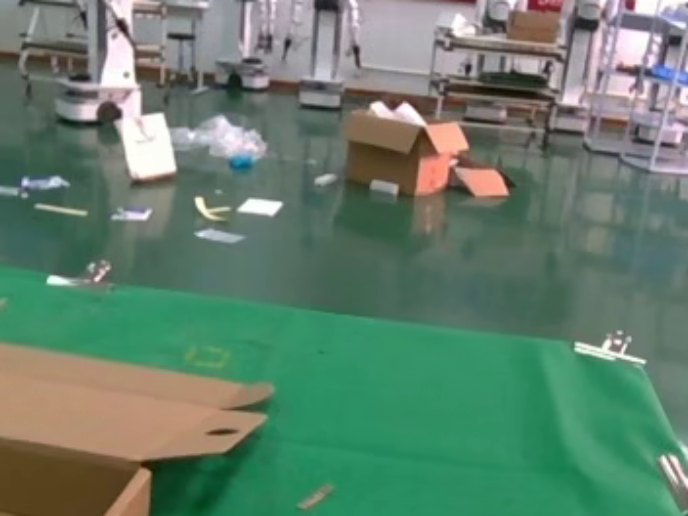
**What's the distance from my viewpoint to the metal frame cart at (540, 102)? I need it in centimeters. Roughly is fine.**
The metal frame cart at (540, 102) sits about 652 cm away.

